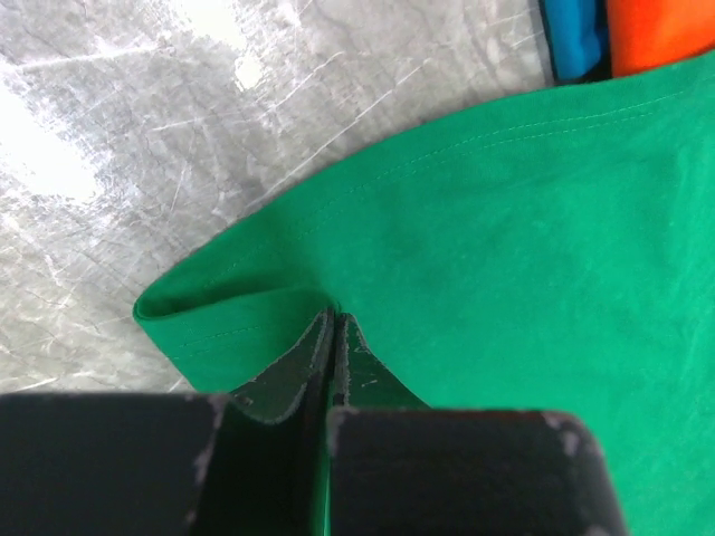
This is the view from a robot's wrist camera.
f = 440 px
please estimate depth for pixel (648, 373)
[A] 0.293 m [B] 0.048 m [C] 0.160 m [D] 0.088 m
A
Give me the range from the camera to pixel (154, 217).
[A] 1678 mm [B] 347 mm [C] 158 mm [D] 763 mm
C
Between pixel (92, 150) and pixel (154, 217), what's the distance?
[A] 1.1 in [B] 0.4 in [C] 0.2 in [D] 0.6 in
A
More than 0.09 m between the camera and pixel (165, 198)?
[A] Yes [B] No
A
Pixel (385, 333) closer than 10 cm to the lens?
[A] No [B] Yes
A
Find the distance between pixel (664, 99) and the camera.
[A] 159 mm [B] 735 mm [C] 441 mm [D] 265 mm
A
